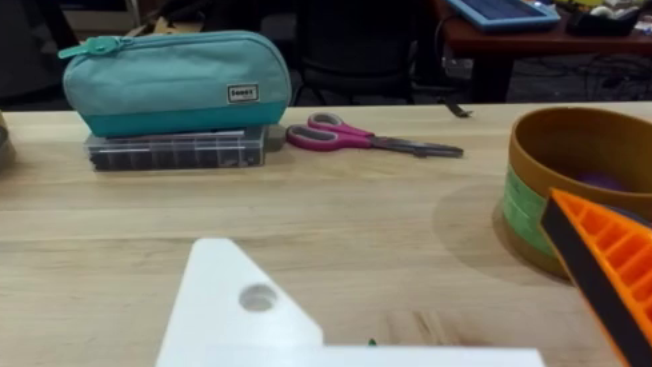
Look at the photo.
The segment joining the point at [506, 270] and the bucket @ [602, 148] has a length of 15.4 centimeters.
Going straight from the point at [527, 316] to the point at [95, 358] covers 31.7 centimeters.
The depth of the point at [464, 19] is 141.9 centimeters.
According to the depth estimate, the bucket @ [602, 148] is 45.5 centimeters from the camera.
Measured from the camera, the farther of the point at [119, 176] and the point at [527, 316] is the point at [119, 176].
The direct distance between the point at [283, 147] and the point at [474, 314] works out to 30.2 centimeters.
